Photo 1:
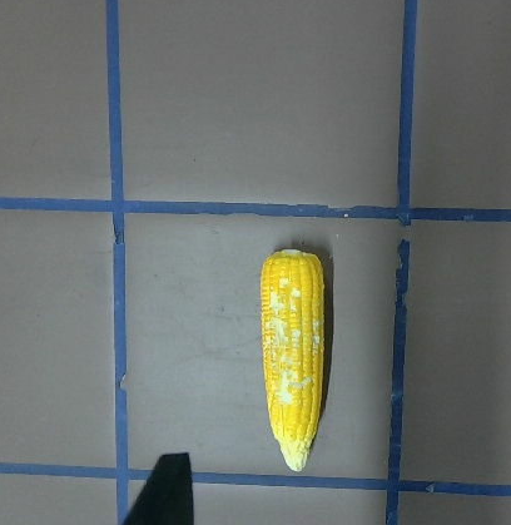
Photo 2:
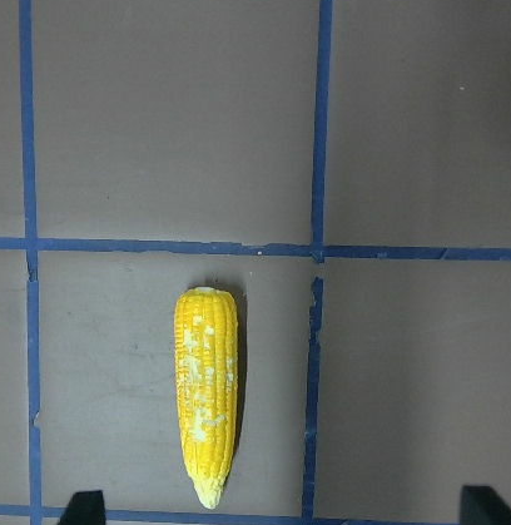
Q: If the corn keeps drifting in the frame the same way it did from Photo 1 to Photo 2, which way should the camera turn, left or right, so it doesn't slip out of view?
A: Left
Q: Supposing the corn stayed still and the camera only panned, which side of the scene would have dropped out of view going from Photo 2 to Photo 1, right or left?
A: Right
